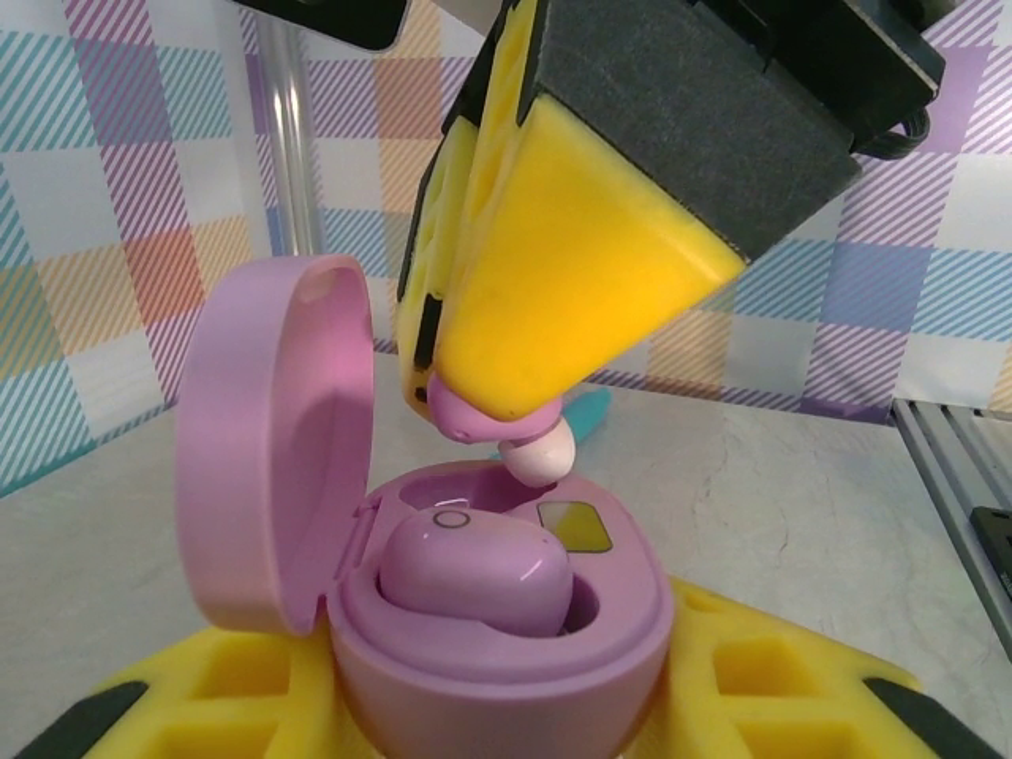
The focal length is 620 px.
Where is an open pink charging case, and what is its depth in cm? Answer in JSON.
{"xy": [495, 674], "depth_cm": 5.4}
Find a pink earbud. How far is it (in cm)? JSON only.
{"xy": [505, 437], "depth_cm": 9.2}
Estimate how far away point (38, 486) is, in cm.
51.1
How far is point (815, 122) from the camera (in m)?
0.09
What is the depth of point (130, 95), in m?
0.59
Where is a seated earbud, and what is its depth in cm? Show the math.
Position in the image: (476, 571)
Edge pixels: (384, 546), (569, 588)
Size in the image = sqrt((569 - 384)^2 + (588 - 546)^2) = 190 px
Actual size: about 2.0 cm
Distance from the camera = focal length * actual size / size in the image = 620 * 2.0 / 190 = 6.5 cm
